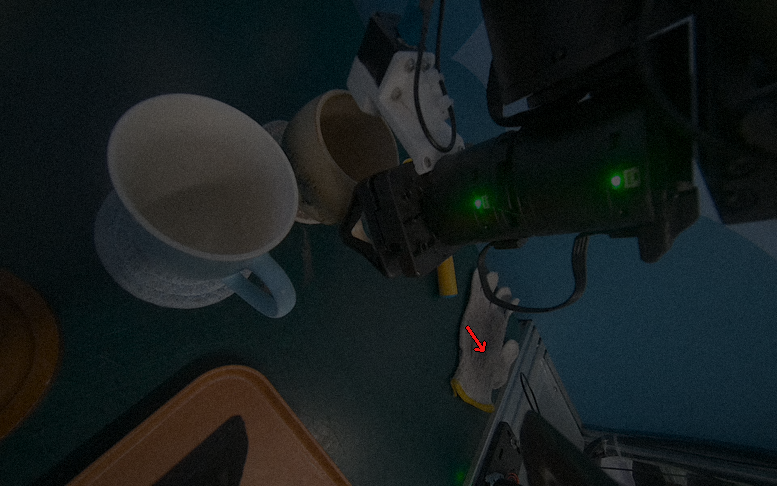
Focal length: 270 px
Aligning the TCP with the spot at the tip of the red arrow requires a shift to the right.
